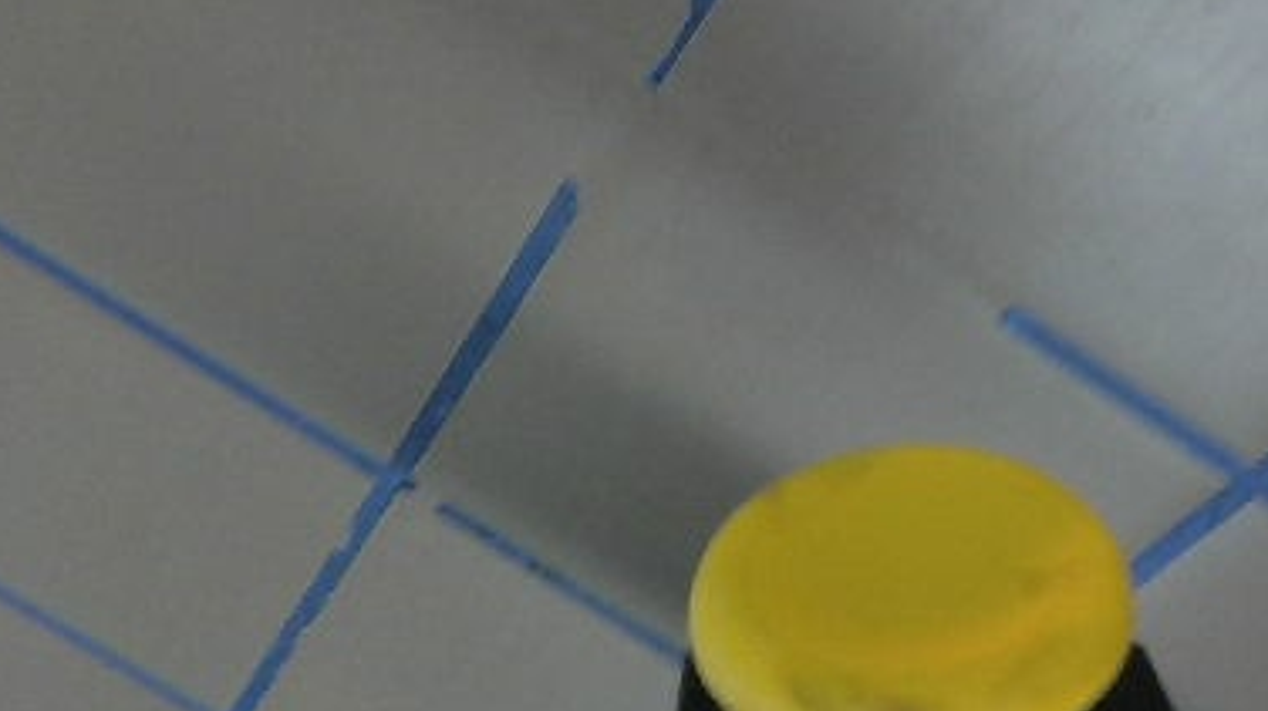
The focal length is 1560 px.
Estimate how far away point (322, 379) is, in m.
0.613
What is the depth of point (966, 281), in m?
0.502
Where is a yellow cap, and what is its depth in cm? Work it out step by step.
Position in the image: (908, 608)
Endpoints: (689, 611), (1131, 611)
Apparent size = 1131 - 689 = 442 px
Physical size: about 4.3 cm
Distance = focal length * physical size / apparent size = 1560 * 4.3 / 442 = 15.2 cm
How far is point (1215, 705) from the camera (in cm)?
58.2
